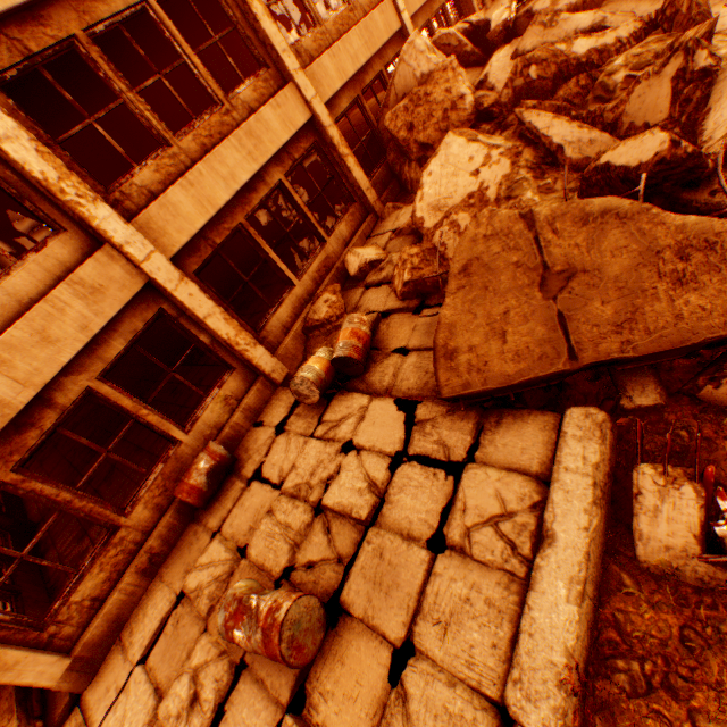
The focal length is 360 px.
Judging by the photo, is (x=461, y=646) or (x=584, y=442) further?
(x=584, y=442)

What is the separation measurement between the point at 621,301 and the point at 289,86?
7.37 meters

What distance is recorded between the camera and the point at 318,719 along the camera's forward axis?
3.07 m

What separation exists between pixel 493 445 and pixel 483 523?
811 millimetres

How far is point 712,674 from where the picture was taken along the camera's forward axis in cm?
221

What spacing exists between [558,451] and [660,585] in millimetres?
1109

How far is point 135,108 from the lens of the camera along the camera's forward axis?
214 inches

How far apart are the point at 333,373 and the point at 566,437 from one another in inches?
134

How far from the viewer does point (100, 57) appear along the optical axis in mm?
5066

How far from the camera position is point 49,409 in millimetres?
4680

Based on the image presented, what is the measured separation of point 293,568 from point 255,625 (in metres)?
0.94

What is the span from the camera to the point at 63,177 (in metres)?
4.62

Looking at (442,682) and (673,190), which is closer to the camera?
(442,682)

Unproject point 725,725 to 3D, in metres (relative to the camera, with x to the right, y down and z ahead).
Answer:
(2.07, 2.07, 2.08)

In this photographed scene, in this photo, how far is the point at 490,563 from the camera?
120 inches

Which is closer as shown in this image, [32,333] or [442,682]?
[442,682]

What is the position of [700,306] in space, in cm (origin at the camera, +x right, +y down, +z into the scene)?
(269, -46, 290)

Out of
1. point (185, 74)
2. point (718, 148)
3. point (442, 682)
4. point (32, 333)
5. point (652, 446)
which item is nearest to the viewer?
point (442, 682)

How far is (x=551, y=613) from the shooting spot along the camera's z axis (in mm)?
2592

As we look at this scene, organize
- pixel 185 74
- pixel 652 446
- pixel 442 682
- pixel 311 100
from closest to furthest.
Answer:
pixel 442 682 → pixel 652 446 → pixel 311 100 → pixel 185 74

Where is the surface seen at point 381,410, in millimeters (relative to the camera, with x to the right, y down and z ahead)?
(244, 652, 5031)

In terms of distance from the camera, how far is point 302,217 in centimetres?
770

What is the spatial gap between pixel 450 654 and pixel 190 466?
4.74 meters
